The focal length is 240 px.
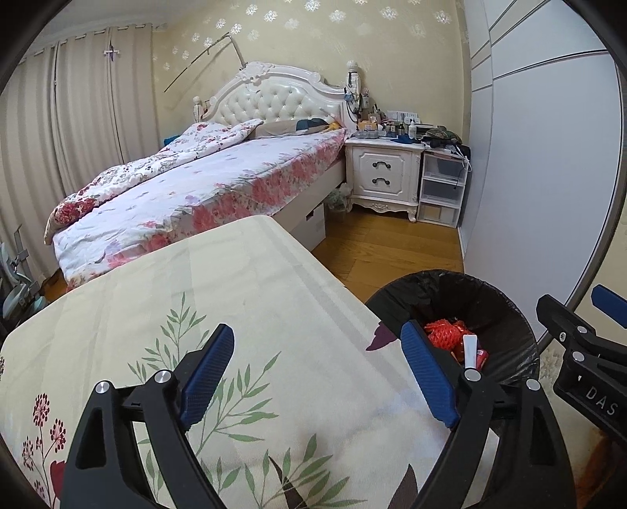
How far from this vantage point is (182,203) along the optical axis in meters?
0.592

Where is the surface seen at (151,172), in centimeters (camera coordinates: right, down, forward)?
(-90.9, -50.5, 102.7)

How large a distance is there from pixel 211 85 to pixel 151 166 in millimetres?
1715

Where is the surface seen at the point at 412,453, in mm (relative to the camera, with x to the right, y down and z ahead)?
(64, 126, 113)

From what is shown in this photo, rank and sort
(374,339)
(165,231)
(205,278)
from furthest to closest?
(165,231), (205,278), (374,339)

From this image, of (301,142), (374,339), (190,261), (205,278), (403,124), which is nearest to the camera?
(374,339)

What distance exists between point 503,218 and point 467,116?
3.992ft

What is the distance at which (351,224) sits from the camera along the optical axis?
5.449 ft

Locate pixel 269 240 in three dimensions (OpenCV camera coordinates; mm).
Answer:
(-67, -32, 336)

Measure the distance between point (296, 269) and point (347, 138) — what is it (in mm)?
1535

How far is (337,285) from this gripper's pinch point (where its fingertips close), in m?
0.125

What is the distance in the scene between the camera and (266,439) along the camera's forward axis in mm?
132

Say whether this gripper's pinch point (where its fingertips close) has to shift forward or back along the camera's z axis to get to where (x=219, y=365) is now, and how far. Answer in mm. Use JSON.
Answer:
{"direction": "back", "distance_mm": 39}

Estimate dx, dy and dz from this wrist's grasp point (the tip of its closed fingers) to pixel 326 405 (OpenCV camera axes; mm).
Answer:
(7, 67, 21)

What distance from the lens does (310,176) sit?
1153mm

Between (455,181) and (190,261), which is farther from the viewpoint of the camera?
(455,181)

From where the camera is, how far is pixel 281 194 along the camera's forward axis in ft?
3.145

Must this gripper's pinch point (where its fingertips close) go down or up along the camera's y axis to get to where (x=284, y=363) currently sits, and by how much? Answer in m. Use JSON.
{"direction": "down", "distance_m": 0.047}

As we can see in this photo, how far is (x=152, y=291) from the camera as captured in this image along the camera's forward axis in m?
0.266

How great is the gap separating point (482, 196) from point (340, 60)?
5.138ft

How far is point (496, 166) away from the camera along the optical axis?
759mm

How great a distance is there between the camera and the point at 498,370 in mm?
242

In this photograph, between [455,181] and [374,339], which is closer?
[374,339]

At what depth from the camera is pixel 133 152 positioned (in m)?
1.999

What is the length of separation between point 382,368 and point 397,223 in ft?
5.255

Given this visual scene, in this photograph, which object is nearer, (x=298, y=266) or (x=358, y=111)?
(x=298, y=266)

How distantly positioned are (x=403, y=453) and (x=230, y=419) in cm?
12.5
